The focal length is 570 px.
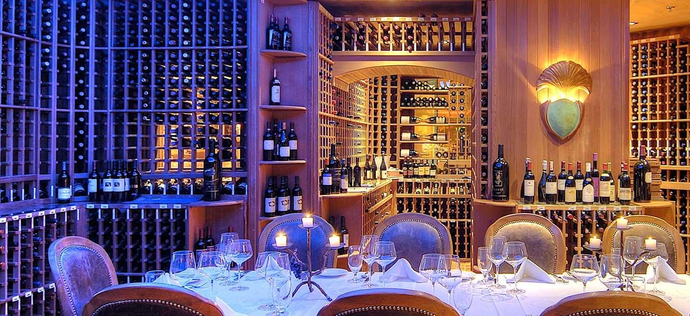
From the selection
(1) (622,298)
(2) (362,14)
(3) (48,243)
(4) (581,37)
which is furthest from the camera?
(2) (362,14)

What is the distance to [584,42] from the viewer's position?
4.68 metres

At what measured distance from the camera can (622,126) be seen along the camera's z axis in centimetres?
462

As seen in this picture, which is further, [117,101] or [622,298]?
[117,101]

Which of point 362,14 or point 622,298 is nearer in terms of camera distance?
point 622,298

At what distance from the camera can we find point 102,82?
4621mm

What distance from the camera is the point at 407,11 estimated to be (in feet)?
19.1

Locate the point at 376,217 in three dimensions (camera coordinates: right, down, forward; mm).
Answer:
(342, 659, 6238)

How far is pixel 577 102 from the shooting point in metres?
4.61

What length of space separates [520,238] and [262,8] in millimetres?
2790

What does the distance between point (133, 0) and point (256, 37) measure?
3.44 feet

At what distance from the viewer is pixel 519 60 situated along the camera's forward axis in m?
4.73

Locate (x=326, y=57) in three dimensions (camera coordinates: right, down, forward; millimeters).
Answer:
(-173, -918, 5195)

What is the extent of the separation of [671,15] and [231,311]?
5.97 metres

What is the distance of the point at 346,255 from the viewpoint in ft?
16.6

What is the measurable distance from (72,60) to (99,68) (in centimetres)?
24

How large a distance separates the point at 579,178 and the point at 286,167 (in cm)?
239

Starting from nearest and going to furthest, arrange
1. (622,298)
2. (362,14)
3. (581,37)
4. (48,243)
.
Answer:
(622,298)
(48,243)
(581,37)
(362,14)

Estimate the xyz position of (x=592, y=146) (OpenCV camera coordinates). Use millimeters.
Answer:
(2029, -98, 4645)

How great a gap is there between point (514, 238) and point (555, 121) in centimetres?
189

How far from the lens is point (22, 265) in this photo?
373 cm

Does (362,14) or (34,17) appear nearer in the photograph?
(34,17)

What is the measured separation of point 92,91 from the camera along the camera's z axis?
449 cm
